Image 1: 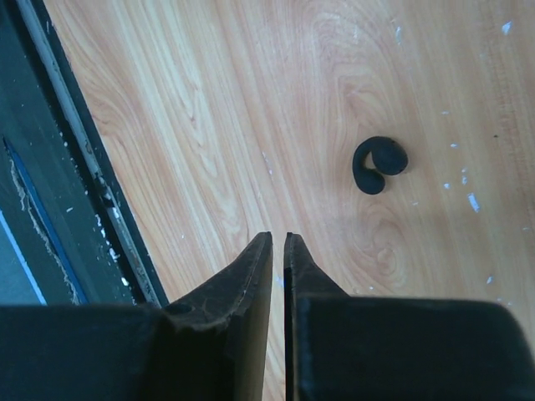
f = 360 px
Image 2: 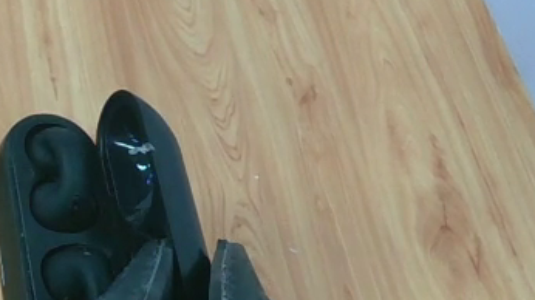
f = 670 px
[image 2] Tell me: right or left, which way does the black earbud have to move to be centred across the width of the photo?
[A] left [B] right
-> B
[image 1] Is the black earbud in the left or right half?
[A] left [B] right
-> B
